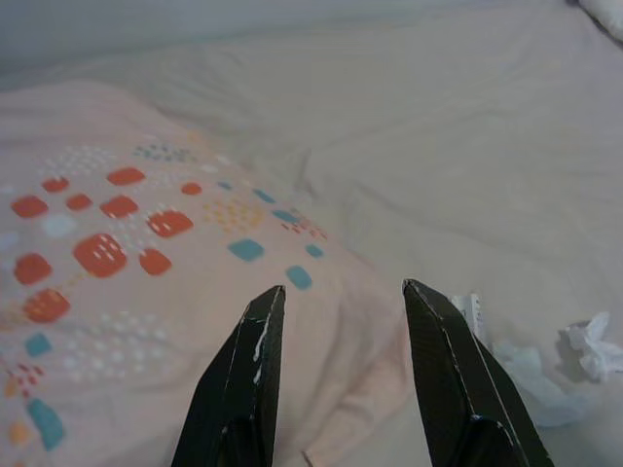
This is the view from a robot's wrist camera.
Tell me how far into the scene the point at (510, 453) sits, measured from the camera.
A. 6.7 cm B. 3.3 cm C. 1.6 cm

A

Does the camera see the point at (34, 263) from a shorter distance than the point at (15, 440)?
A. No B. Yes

A

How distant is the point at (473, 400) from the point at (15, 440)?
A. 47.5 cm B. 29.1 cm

B

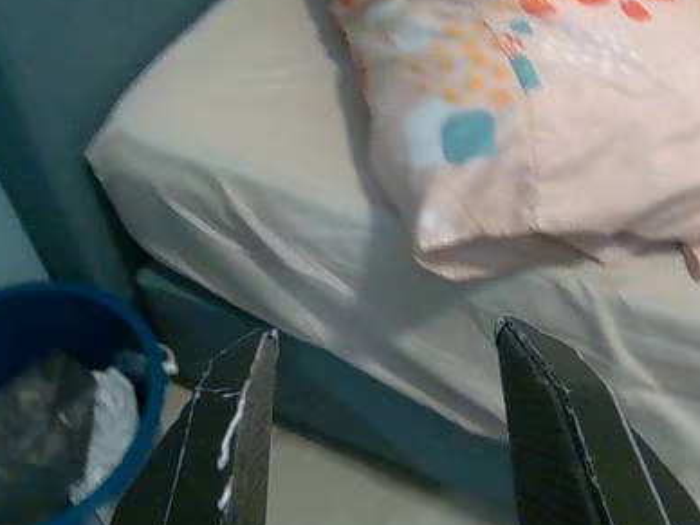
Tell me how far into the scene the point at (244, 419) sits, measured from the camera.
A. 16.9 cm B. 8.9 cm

B

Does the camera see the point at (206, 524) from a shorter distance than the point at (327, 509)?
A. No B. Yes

B

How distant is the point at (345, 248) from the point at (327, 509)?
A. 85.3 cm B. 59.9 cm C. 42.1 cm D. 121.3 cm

C

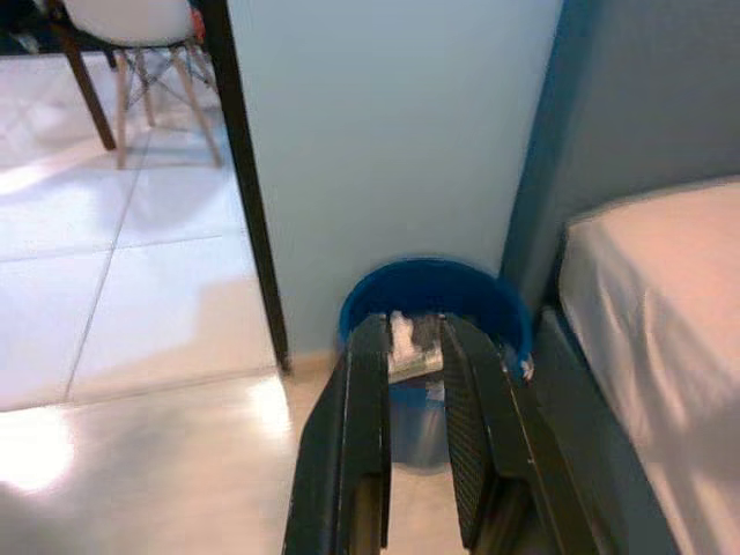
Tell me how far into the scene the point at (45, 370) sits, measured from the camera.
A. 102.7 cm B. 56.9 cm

A

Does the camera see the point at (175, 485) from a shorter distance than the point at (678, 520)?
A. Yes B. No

B

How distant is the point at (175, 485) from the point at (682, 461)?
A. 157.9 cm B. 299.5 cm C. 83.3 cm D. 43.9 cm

C

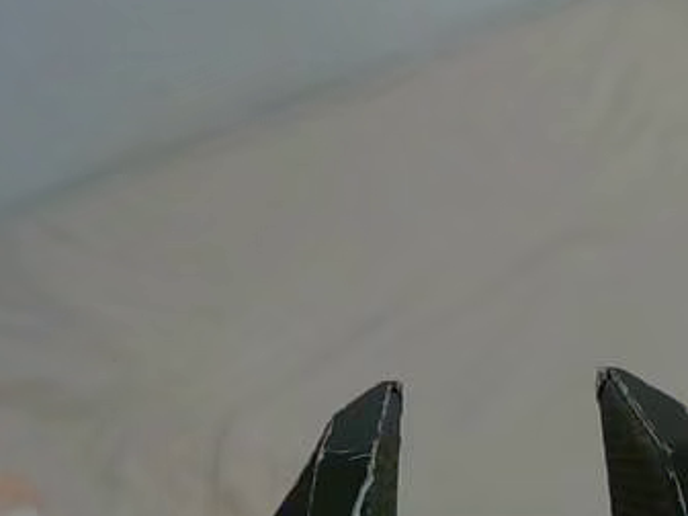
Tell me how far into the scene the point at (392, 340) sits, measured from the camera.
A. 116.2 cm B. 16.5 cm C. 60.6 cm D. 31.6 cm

C

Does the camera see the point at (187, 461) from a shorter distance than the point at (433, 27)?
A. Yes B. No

A

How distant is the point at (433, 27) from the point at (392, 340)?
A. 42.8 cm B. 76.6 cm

A

